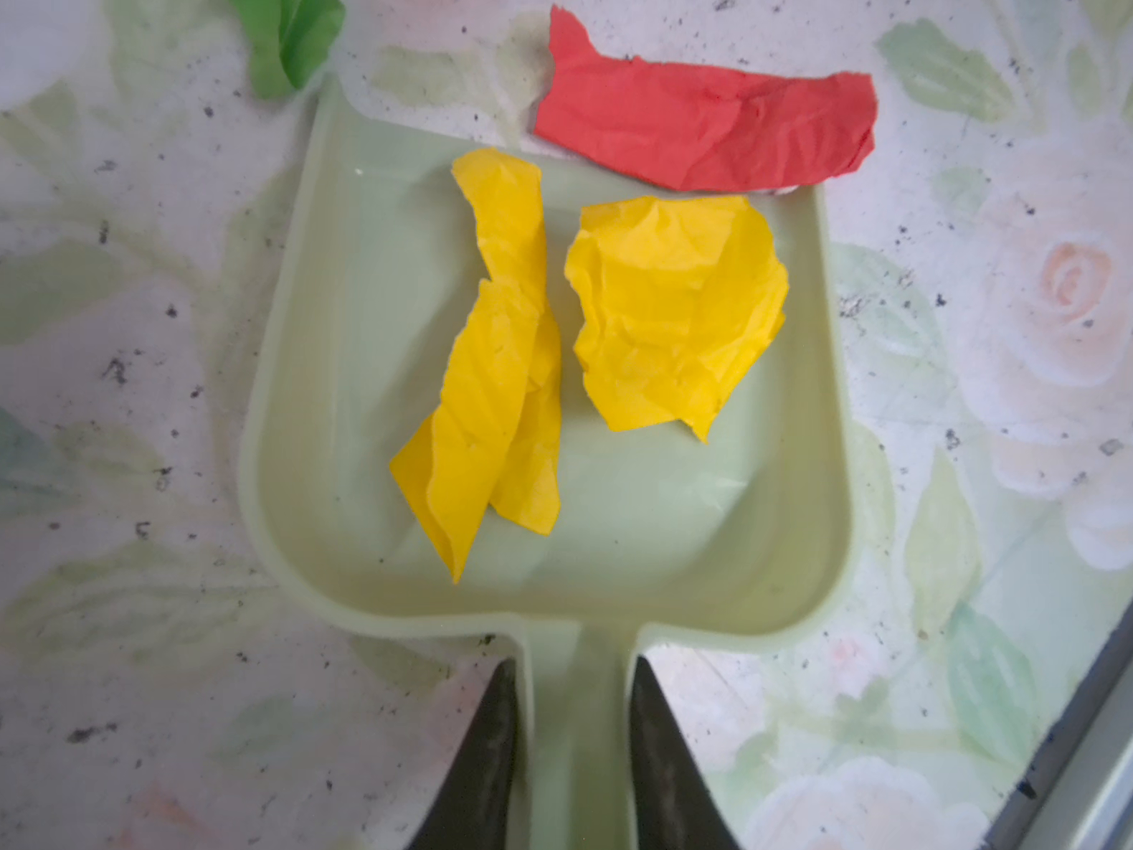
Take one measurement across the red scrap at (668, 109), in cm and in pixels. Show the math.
True span ≈ 8.7 cm
Endpoints: (551, 84), (869, 154)
Apparent span = √((869 - 551)² + (154 - 84)²) = 326 px
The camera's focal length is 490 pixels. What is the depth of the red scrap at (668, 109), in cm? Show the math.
Distance from the camera = focal length · true span / apparent span = 490 · 8.7 / 326 = 13.1 cm
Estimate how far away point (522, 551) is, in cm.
11.2
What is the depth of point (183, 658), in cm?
11.1
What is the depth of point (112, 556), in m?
0.110
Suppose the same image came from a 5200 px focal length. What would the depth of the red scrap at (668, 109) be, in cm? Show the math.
Distance from the camera = focal length · true span / apparent span = 5200 · 8.7 / 326 = 138.8 cm
